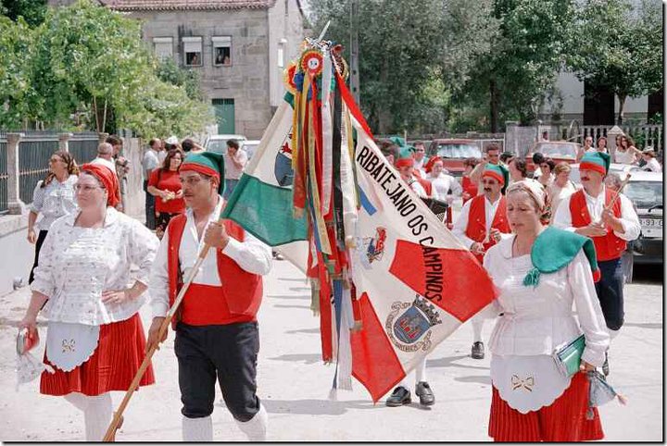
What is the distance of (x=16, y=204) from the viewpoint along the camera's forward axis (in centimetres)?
1442

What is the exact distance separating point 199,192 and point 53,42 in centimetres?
1795

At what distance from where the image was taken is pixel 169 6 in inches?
1911

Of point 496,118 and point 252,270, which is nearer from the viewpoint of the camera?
point 252,270

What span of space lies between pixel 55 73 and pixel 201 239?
17.5m

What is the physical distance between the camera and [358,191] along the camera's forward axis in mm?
5500

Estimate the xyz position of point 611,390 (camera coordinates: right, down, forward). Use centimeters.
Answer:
(128, 77, 473)

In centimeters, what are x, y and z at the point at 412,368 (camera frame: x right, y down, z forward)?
(42, 77, 545)

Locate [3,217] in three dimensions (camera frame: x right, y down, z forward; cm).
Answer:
(-442, -7, 1376)

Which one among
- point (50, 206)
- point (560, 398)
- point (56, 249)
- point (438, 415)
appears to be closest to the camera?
point (560, 398)

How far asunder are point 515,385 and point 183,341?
5.60ft

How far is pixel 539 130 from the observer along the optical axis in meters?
39.6

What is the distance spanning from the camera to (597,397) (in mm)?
4781

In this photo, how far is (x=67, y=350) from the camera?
5.70 m

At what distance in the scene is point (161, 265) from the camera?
213 inches

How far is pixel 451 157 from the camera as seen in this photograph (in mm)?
30297

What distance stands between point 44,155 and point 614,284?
35.8ft

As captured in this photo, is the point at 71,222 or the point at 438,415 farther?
the point at 438,415

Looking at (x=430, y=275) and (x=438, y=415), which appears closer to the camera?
(x=430, y=275)

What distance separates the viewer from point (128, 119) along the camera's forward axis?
24156 mm

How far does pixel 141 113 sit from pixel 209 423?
19802 millimetres

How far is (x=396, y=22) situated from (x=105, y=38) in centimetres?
1959

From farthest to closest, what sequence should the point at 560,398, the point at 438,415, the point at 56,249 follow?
the point at 438,415, the point at 56,249, the point at 560,398
